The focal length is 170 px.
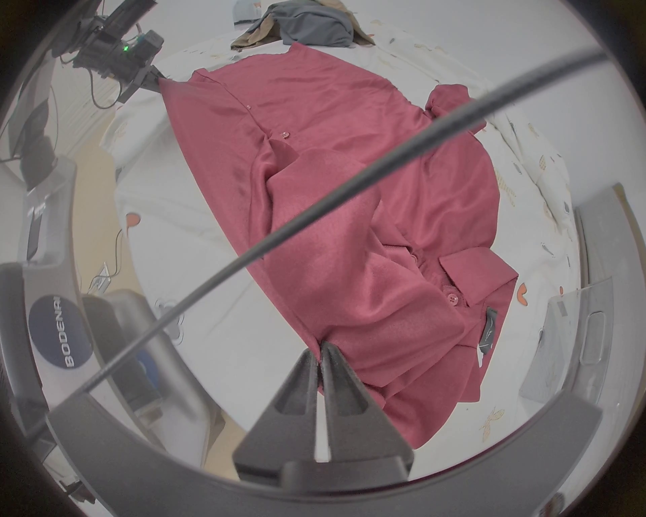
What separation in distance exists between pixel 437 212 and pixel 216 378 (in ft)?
0.79

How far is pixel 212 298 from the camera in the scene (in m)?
0.13

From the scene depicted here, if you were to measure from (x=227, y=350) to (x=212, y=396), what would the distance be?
0.161 ft

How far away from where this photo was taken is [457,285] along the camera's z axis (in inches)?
4.87

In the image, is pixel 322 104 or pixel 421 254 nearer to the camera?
pixel 421 254

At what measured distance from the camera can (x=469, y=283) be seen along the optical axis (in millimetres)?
123

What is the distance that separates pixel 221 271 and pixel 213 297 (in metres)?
0.02

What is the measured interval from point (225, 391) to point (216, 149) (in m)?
0.23

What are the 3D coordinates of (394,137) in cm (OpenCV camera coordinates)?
(8.0, -13.4, 16.1)

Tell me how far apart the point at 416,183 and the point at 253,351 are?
0.669ft

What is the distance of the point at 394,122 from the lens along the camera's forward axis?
0.17 meters

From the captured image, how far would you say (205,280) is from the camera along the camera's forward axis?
0.13 meters

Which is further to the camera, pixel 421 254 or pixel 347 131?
pixel 347 131

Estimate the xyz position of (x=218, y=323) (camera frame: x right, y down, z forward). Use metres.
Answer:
(-0.085, 0.053, 0.125)

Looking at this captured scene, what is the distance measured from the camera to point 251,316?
0.13 metres

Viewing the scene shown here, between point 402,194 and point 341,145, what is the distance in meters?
0.08

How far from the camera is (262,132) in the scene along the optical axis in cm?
15.2

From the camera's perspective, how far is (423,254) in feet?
0.44

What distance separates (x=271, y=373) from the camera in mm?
120

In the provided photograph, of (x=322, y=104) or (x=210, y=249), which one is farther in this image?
(x=322, y=104)

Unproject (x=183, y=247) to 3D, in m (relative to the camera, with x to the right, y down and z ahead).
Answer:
(-0.130, -0.010, 0.136)
